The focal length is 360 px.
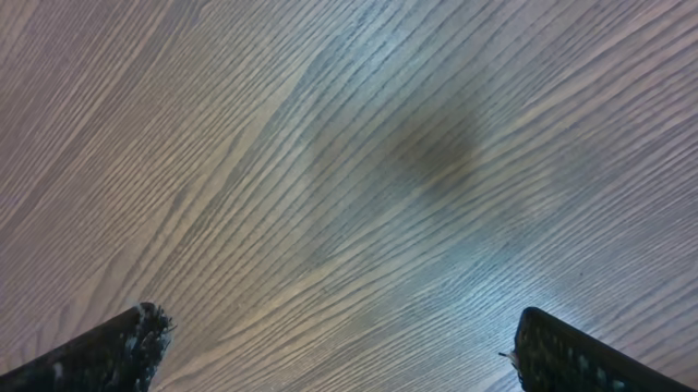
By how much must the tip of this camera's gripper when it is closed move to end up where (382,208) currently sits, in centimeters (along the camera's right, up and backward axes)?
(2.8, 2.4, -17.6)

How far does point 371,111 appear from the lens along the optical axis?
0.836ft

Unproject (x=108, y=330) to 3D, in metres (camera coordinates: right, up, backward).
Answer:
(-0.051, -0.029, -0.075)

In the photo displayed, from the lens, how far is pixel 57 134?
0.298 meters

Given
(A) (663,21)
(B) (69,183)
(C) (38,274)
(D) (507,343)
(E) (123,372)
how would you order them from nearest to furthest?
(E) (123,372), (A) (663,21), (D) (507,343), (B) (69,183), (C) (38,274)

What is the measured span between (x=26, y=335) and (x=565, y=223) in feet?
1.676

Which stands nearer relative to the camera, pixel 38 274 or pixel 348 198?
pixel 348 198

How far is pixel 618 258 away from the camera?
254 millimetres

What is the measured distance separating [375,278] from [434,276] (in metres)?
0.046

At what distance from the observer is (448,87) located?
0.798ft

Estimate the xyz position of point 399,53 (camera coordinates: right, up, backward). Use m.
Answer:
(0.037, 0.097, -0.243)

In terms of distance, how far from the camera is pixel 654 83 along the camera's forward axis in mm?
224

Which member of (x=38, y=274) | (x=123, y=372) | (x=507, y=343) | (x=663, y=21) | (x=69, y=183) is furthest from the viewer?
(x=38, y=274)

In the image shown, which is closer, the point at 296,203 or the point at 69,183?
the point at 296,203

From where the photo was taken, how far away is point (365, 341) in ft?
0.988

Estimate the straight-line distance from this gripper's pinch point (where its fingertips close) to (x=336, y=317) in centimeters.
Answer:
21.6

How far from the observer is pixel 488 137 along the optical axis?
0.811ft

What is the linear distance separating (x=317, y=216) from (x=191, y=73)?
146 mm

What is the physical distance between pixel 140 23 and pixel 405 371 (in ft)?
1.153

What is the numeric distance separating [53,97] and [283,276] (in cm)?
24.1

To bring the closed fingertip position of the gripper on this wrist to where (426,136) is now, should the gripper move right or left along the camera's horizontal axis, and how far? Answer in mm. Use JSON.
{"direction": "right", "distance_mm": 58}

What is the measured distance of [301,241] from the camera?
0.287m

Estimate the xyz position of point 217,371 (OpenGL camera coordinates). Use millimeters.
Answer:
(-121, -168, -333)

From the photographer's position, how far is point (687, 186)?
0.236 m

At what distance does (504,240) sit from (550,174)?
0.185 ft

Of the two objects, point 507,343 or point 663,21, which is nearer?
point 663,21

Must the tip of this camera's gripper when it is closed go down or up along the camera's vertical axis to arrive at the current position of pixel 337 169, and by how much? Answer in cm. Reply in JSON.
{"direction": "up", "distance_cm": 5.4}
